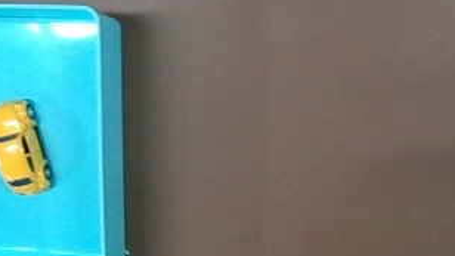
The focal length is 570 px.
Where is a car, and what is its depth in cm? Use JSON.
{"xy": [22, 164], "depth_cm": 61.6}
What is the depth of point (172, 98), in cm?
62.4
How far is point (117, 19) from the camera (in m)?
0.61
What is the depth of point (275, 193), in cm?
63.8
